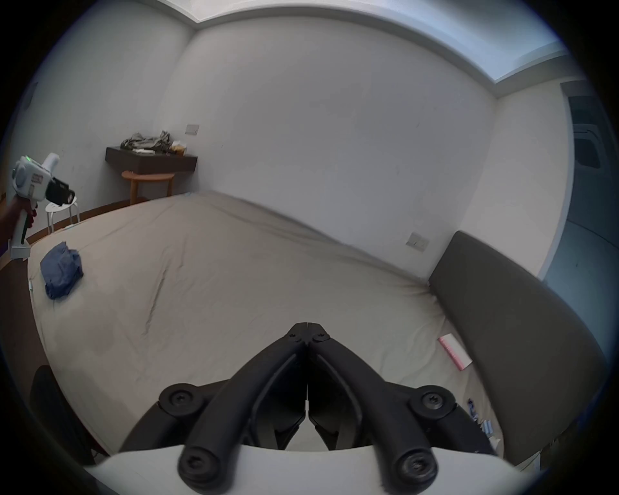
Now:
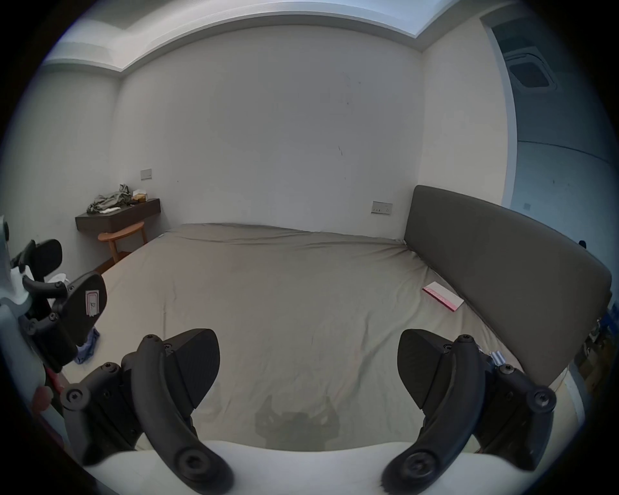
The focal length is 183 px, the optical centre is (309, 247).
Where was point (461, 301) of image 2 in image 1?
[470, 361]
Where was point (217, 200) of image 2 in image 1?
[256, 178]
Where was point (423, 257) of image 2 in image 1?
[442, 305]
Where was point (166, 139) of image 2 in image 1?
[224, 101]
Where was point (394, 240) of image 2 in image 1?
[419, 278]
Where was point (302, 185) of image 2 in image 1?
[348, 192]
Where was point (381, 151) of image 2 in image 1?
[436, 185]
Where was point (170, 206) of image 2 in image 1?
[206, 168]
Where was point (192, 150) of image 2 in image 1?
[247, 120]
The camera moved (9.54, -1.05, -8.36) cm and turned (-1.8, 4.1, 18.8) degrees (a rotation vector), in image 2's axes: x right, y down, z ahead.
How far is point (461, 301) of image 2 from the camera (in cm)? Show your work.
Same point in image 1: (470, 361)
Lens distortion: too large to triangulate
Depth by eye ~ 69.5 cm
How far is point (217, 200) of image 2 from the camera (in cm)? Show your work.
Same point in image 1: (256, 178)
Lens distortion: too large to triangulate
Depth by eye ~ 136.0 cm
